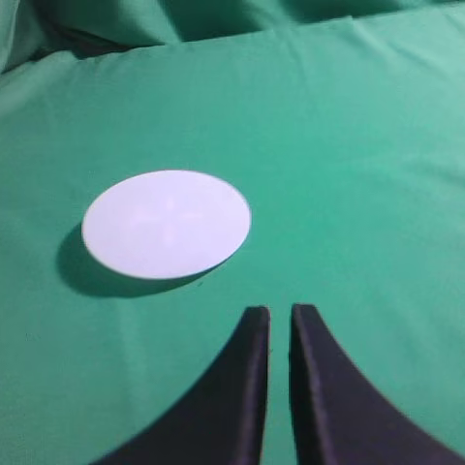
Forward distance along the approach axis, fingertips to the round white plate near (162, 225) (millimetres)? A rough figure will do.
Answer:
Approx. 217 millimeters.
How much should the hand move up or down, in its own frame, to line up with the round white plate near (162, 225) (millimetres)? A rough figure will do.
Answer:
The gripper should go 57 millimeters down.
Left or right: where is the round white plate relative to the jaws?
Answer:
My answer: left.
